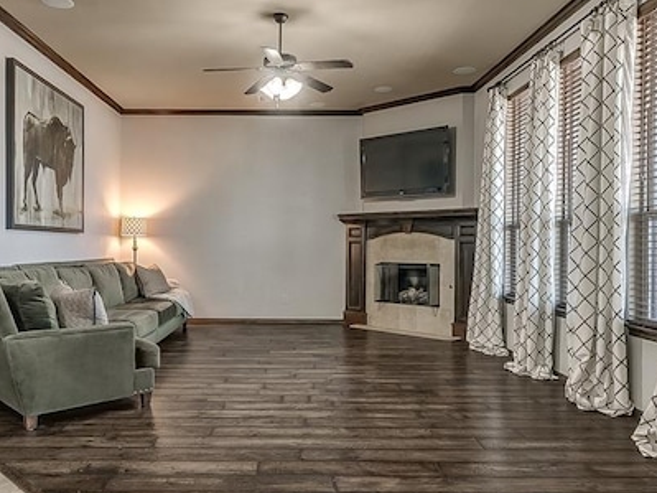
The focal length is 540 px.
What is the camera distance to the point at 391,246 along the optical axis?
6.98 meters

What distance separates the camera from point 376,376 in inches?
178

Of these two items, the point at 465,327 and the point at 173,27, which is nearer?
the point at 173,27

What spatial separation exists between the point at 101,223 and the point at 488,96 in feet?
15.8

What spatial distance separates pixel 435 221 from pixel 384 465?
4.23m

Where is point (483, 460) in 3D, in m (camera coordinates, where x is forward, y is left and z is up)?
(2.77, -0.79, -1.10)

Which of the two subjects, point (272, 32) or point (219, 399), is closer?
point (219, 399)

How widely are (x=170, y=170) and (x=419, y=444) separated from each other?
5.64 metres

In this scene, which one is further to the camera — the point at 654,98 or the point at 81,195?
the point at 81,195

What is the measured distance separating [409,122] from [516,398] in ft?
13.5

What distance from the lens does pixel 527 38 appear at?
5010 millimetres

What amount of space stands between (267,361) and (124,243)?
3.51m

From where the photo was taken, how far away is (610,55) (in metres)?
3.67

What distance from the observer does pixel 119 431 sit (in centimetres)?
311

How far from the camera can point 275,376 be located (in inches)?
177

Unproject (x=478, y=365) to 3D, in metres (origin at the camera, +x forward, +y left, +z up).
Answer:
(5.00, -1.37, -1.09)

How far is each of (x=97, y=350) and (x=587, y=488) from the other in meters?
2.79

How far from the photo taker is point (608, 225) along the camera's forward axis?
11.8 ft

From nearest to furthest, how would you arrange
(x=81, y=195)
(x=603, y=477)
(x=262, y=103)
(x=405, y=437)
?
(x=603, y=477)
(x=405, y=437)
(x=81, y=195)
(x=262, y=103)

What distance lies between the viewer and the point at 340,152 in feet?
24.9

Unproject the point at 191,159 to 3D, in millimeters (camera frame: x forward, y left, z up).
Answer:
(7486, 1895, 1199)

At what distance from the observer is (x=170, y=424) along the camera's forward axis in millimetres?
3242

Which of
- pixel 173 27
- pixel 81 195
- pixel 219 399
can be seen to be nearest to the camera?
pixel 219 399
